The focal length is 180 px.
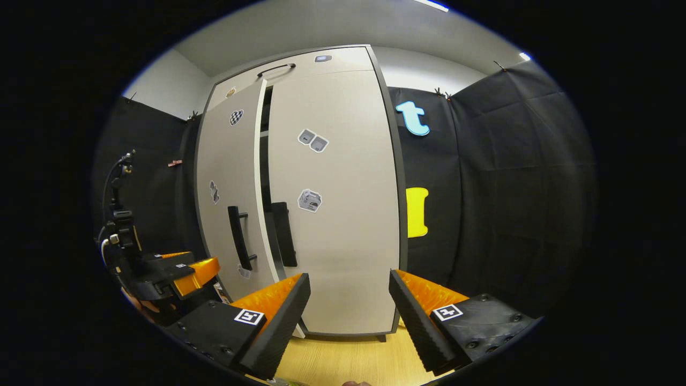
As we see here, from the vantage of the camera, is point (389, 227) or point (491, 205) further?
point (491, 205)

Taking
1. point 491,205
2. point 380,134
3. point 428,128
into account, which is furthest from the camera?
point 428,128

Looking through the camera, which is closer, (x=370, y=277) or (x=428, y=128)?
(x=370, y=277)

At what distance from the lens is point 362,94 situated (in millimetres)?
301

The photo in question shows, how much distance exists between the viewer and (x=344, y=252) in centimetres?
30.6

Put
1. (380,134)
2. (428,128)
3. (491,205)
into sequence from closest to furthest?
(380,134), (491,205), (428,128)

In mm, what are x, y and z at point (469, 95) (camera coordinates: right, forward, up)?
(807, 694, 747)

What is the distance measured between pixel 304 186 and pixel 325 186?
0.038 m

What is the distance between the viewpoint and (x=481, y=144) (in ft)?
2.336

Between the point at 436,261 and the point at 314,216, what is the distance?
100.0 cm

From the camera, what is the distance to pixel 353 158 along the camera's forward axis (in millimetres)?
302

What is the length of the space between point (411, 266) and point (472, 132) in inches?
40.38

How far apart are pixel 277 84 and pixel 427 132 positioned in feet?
2.996

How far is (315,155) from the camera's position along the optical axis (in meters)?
0.302

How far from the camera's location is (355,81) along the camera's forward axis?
0.302 meters

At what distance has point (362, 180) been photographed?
0.302 m

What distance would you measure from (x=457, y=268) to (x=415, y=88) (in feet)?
4.837

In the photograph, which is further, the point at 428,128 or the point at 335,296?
the point at 428,128

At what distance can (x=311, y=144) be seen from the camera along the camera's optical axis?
302 mm

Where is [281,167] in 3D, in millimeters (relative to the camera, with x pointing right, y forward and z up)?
(-118, 303, 63)

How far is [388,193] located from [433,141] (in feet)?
2.849

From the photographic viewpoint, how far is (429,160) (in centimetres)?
92.0

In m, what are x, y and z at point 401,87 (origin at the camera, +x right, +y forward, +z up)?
(0.410, 0.954, 0.894)
